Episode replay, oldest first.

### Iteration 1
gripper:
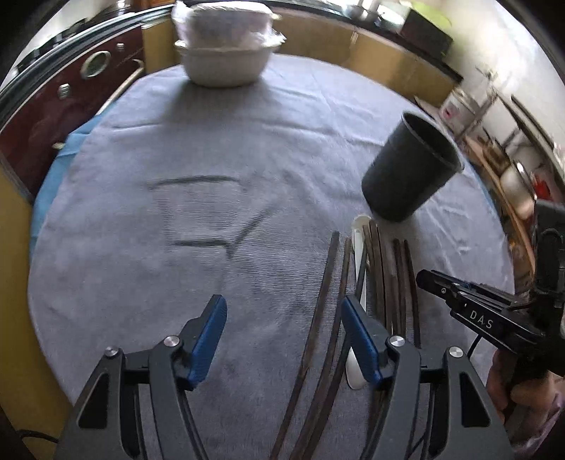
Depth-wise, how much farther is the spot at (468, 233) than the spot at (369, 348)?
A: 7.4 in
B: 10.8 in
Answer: A
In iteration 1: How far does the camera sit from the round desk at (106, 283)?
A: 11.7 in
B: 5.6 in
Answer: B

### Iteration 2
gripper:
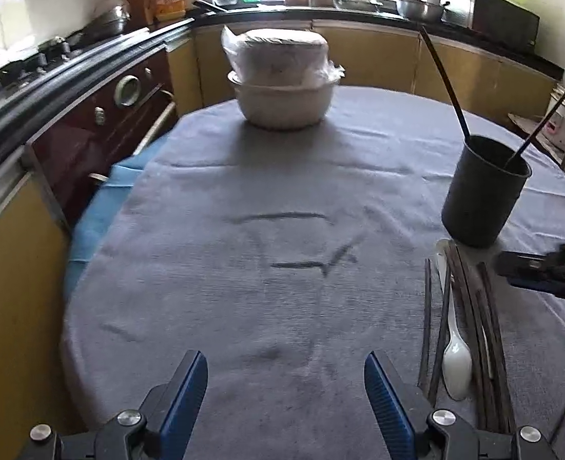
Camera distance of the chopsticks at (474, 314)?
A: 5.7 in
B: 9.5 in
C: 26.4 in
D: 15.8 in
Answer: B

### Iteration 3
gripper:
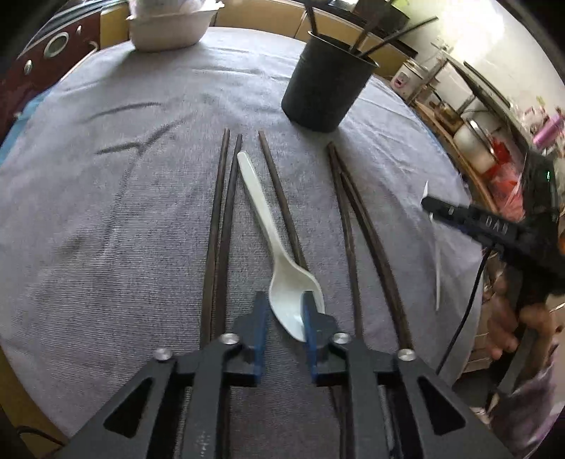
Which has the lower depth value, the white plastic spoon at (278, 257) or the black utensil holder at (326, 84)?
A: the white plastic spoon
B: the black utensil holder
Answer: A
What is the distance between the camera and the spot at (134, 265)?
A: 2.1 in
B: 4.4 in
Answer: B

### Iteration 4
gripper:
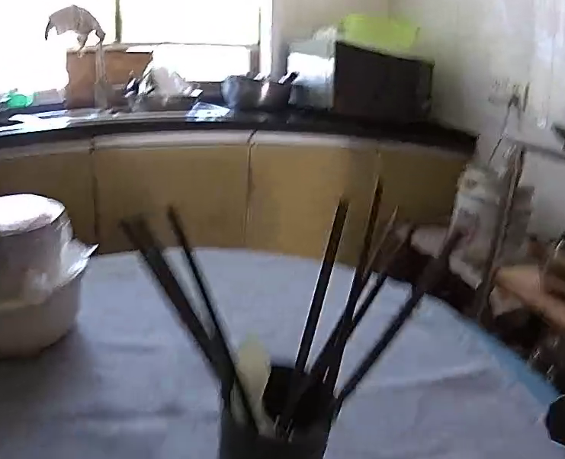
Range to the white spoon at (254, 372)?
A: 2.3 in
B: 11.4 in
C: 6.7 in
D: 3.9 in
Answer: B
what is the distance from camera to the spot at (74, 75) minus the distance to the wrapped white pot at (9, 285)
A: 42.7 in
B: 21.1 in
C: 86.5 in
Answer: A
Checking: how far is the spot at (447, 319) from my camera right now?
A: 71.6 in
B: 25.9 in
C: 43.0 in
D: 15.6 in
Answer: B
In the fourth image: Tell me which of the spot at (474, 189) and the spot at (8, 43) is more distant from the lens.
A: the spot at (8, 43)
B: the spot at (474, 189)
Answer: A
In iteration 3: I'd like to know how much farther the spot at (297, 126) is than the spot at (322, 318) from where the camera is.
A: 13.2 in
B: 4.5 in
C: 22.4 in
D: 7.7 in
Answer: B
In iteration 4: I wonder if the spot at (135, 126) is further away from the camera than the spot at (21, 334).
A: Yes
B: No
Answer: A
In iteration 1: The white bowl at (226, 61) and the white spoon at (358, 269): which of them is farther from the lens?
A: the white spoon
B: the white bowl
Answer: B
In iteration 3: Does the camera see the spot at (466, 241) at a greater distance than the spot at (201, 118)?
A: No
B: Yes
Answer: B
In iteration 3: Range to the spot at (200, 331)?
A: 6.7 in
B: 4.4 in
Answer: B
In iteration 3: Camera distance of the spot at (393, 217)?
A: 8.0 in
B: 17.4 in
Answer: A
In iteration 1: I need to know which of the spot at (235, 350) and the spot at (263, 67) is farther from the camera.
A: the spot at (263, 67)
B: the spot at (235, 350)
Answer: A
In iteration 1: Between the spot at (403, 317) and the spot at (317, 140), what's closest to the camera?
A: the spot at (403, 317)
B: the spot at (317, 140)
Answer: A
